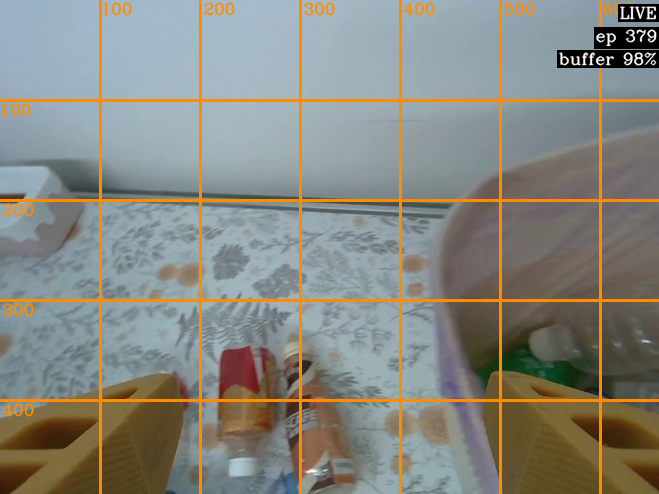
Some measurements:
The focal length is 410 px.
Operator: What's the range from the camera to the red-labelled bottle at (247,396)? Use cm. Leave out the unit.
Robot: 42.4
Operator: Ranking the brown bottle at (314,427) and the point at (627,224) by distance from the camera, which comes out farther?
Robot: brown bottle at (314,427)
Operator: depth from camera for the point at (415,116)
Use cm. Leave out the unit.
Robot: 51.5
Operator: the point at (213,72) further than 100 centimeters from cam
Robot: No.
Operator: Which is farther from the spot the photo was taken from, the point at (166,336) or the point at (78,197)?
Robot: point at (78,197)
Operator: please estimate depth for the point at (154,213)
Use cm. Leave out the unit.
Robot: 67.8
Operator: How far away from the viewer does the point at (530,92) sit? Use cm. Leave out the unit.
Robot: 45.4
